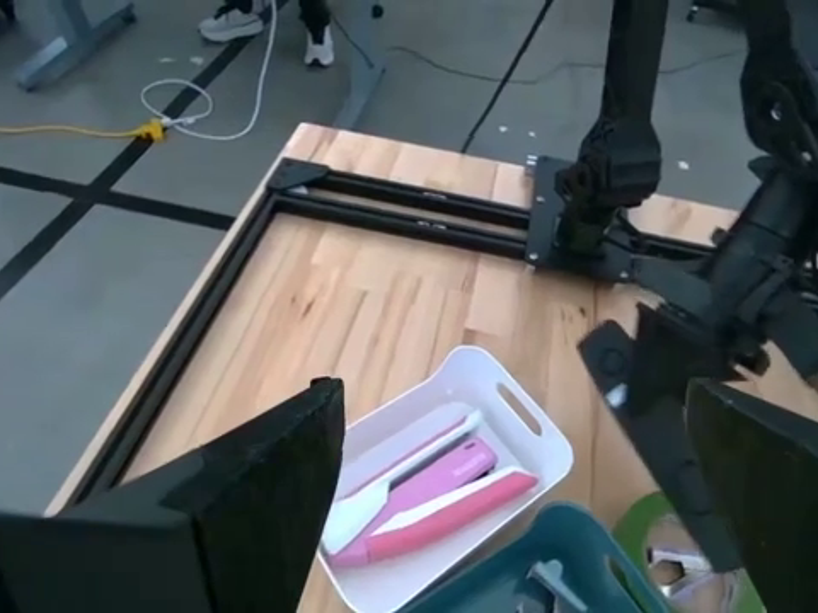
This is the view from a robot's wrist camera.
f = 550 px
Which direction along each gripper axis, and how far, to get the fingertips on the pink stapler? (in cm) 2.8 centimeters to the left / 23.2 centimeters down / 26.8 centimeters forward
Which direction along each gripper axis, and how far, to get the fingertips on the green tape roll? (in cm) 14.0 centimeters to the right / 26.2 centimeters down / 28.5 centimeters forward
